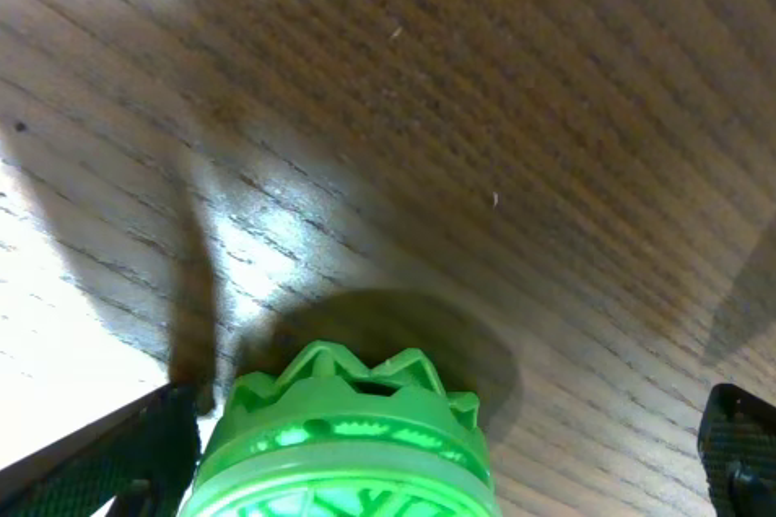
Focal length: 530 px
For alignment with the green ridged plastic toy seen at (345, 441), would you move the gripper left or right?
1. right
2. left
2. left
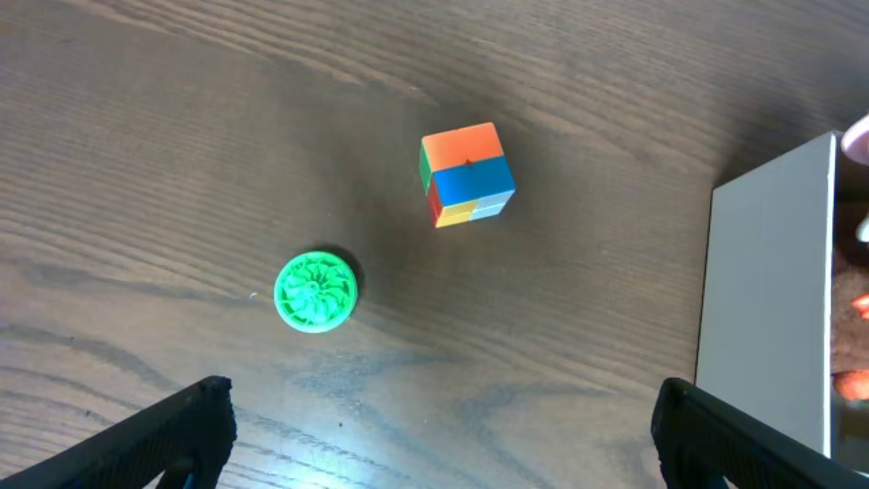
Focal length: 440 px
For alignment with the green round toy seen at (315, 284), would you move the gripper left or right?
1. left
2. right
1. left
